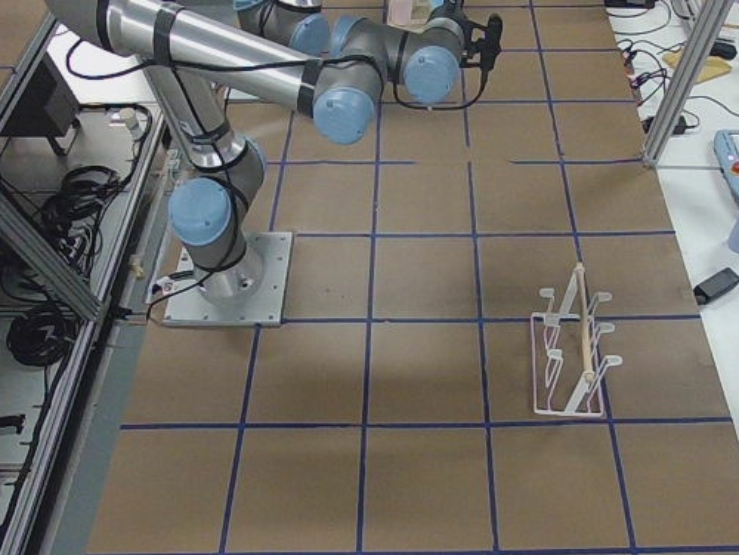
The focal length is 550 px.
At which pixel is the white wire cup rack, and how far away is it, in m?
(568, 367), 1.117 m
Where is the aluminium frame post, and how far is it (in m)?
(701, 45), 1.130 m
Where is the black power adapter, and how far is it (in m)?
(717, 284), 1.288 m
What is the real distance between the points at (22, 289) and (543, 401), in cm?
196.6
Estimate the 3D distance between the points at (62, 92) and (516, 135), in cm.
198.2
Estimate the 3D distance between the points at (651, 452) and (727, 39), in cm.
152.4
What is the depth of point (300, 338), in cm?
116.0
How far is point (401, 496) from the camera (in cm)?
99.4
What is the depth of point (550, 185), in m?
1.375
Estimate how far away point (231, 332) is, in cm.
116.9
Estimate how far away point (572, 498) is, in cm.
99.1
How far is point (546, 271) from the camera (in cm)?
124.4
